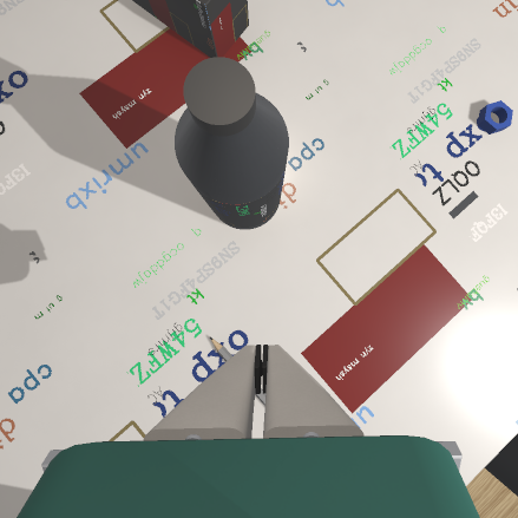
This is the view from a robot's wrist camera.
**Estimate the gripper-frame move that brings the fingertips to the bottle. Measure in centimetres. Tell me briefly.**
1.6cm left, 7.8cm up and 5.6cm forward from the fingertips.

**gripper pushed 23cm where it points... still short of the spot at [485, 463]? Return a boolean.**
false

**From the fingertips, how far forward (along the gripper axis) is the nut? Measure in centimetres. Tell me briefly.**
Roughly 25.7cm ahead of the tips.

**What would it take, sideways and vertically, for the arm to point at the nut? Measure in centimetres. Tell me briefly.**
Needs 22.1cm right and 8.0cm up to point at the nut.

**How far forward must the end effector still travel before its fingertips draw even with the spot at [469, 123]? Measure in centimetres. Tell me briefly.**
Around 25.9cm forward.

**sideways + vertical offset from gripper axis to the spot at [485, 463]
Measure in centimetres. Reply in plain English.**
18.7cm right and 20.5cm down to line up with the spot at [485, 463].

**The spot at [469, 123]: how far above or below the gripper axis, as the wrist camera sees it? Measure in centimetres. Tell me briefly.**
Around 7.2cm up, I think.

